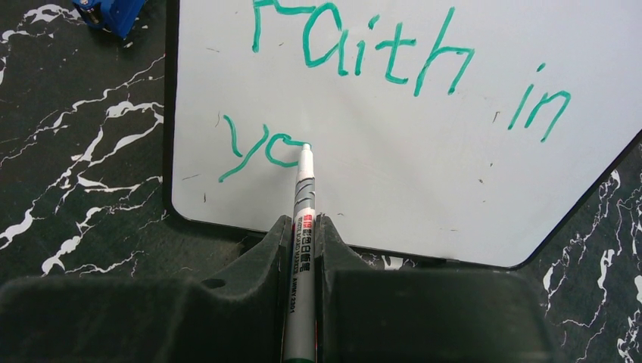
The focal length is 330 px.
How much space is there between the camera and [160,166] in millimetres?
260

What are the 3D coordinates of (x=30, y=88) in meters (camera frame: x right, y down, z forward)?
(-0.226, -0.075, 0.252)

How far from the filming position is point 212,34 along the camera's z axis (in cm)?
16.3

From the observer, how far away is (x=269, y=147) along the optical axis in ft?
0.664

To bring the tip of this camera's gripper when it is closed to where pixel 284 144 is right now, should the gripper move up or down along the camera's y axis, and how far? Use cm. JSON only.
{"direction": "up", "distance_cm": 4.2}

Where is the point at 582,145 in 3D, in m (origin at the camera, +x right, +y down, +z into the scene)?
(0.172, -0.026, 0.214)

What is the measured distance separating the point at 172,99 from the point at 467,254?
0.246 metres

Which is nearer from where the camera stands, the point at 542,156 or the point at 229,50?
the point at 229,50

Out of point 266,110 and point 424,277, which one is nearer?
point 424,277

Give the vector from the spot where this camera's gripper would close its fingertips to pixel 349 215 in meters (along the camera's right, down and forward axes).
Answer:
(0.028, 0.005, 0.089)

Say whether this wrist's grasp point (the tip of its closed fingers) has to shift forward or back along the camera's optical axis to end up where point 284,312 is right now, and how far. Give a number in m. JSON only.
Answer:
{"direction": "back", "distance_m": 0.048}

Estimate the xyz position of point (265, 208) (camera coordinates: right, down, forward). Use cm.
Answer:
(-3.9, 1.6, 23.0)

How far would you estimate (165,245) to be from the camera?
244 millimetres

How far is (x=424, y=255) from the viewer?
0.879 feet

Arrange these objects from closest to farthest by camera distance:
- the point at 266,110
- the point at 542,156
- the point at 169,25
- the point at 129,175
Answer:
the point at 169,25
the point at 266,110
the point at 542,156
the point at 129,175

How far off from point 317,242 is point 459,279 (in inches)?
3.49

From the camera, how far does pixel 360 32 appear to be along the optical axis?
16.7 cm

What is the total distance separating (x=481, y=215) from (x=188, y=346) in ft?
0.811

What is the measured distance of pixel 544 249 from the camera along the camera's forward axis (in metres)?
0.339

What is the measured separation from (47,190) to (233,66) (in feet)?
0.579

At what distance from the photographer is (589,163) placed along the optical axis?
0.223 m

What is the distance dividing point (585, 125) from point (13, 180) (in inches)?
15.28

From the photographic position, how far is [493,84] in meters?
0.187

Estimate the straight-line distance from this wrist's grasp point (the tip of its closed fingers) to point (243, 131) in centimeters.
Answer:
7.8

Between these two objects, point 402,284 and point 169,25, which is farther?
point 169,25

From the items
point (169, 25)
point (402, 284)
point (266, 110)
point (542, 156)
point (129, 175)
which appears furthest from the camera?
point (129, 175)

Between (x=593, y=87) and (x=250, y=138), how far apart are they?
0.205 meters
